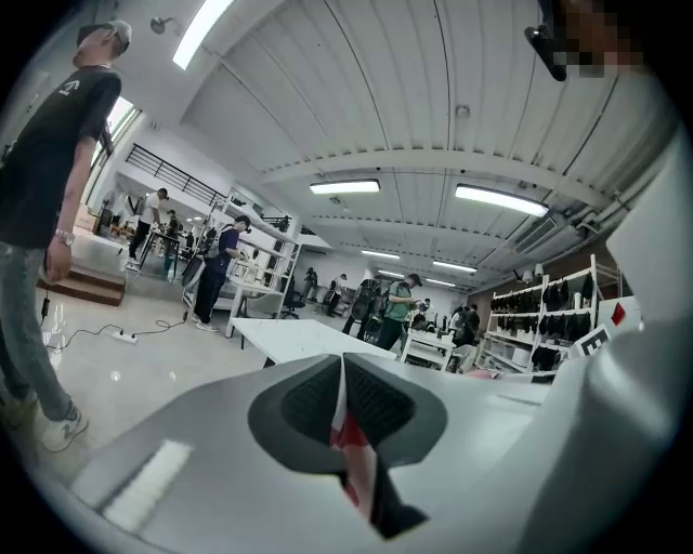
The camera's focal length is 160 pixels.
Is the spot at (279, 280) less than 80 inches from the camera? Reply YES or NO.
NO.
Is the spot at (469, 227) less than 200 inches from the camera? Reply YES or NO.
YES.
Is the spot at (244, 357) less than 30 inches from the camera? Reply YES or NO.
NO.
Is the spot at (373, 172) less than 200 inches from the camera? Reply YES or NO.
YES.
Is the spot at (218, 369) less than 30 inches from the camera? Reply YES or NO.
NO.
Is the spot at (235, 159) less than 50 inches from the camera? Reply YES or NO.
NO.
